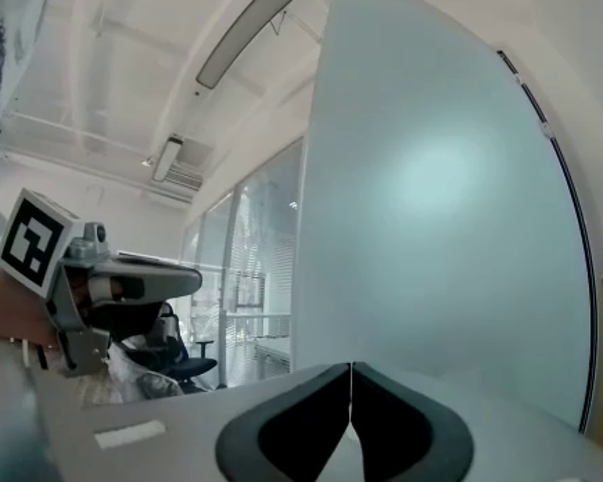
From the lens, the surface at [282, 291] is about 1294 millimeters away.
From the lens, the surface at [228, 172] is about 2587 millimeters away.
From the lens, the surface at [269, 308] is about 1365 millimeters away.
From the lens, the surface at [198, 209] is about 3303 millimeters away.
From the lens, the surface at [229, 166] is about 2607 millimeters away.
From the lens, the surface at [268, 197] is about 1672 millimeters away.
